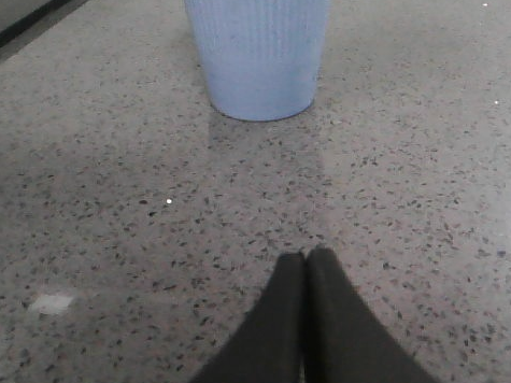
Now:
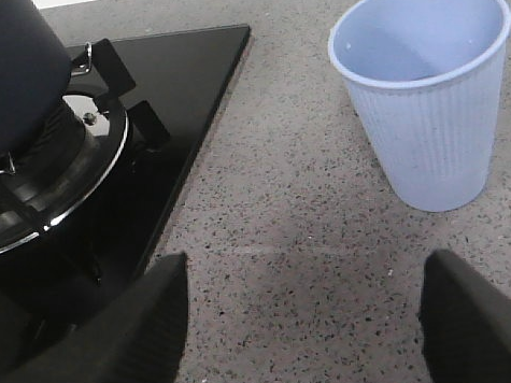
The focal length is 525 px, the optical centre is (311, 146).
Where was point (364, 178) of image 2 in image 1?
[180, 92]
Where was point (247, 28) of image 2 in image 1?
out of view
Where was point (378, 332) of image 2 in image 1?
[151, 214]
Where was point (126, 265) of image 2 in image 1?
out of view
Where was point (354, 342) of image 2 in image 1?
[116, 222]
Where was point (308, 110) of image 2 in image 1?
[134, 40]
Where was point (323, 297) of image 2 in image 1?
[91, 181]
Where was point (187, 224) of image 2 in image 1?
out of view
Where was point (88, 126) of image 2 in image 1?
out of view
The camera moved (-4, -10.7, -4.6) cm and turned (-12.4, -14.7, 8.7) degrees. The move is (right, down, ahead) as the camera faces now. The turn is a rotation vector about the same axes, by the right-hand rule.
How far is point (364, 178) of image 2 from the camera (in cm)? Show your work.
Same point in image 1: (180, 92)
Lens distortion: small
With the camera's turn undone = (180, 92) rotated by (12.4, 14.7, -8.7) degrees = (299, -13)
Disparity in y = -13 − 178 = -191 px
Pixels from centre = -13 − 146 = -159 px
Depth = (focal length × move down − pixels from centre × move ahead) / disparity = (525 × (-10.7) − (-159) × (-4.6)) / (-191) = (-5617.5 − 731.4) / (-191) = -6348.9 / (-191) = 33.2 cm
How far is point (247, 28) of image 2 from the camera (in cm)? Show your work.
Same point in image 1: out of view, so can't triangulate
Estimated depth ≈ 48.6 cm
